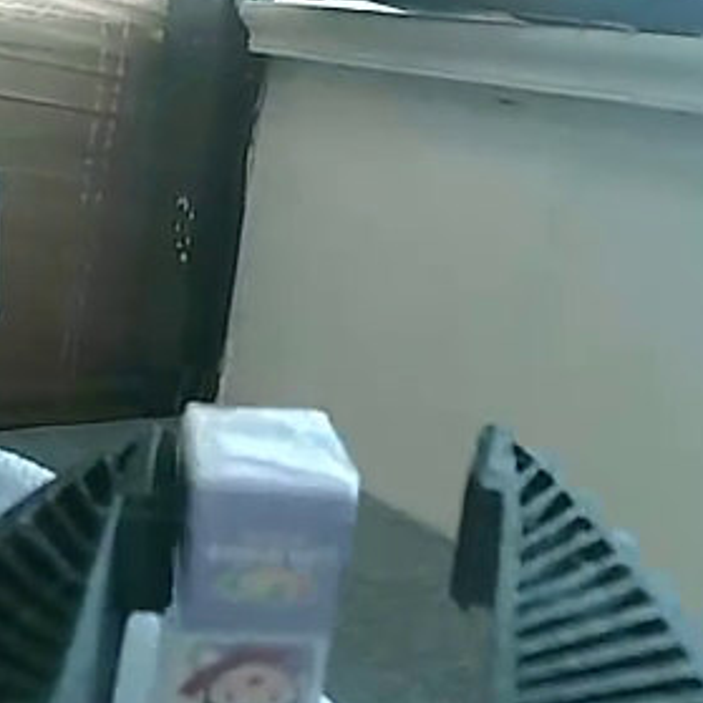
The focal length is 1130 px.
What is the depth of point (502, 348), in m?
0.60
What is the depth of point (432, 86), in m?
0.63
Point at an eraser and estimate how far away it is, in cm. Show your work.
Position in the image: (263, 611)
Edges: (165, 622), (328, 642)
Span in pixels = √((328 − 165)² + (642 − 622)²) = 164 px
Real span ≈ 1.8 cm
Distance from the camera = focal length × real span ÷ span in pixels = 1130 × 1.8 ÷ 164 = 12.4 cm
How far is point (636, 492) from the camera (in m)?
0.54
